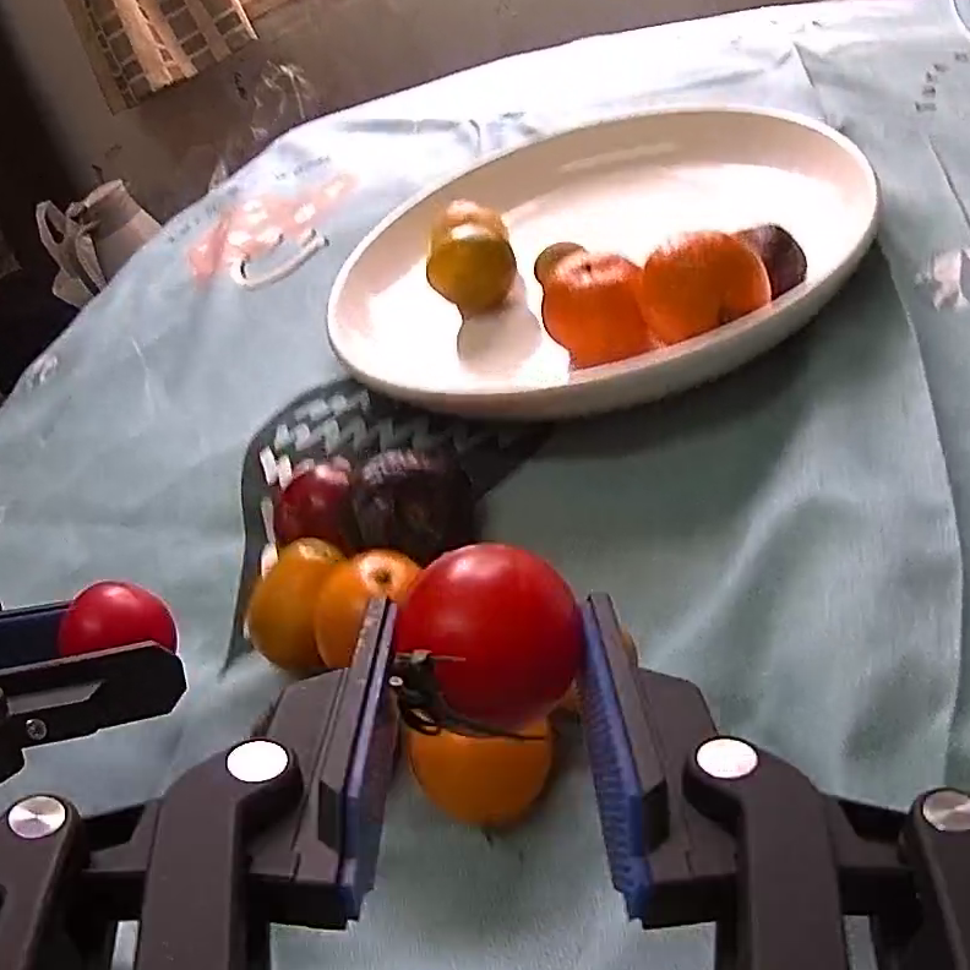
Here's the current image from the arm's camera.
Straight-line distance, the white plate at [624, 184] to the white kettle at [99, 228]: 94.4 cm.
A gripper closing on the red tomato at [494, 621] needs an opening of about 2.9 cm.
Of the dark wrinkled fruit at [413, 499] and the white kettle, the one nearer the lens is the dark wrinkled fruit.
